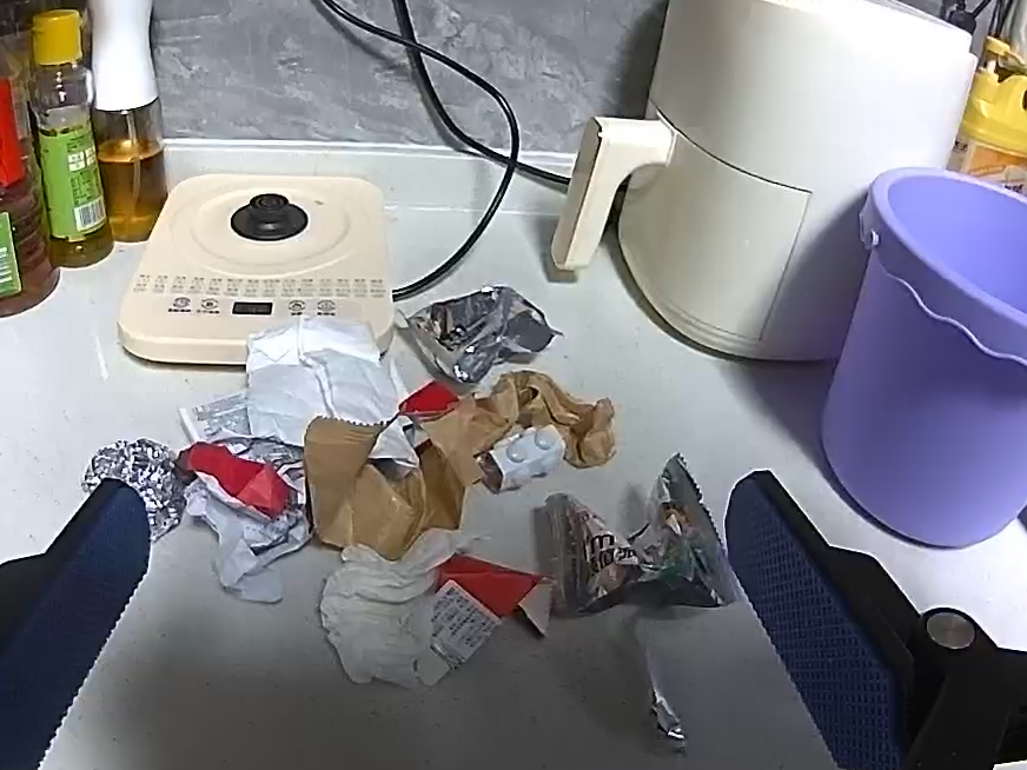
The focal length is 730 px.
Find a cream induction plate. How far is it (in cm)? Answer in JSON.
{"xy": [210, 287], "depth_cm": 44.1}
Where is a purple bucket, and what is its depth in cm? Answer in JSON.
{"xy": [995, 330], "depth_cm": 24.4}
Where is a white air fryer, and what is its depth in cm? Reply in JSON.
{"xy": [792, 86], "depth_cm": 36.9}
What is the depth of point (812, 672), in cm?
7.5
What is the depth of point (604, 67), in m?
0.581
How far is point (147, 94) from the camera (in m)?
0.491
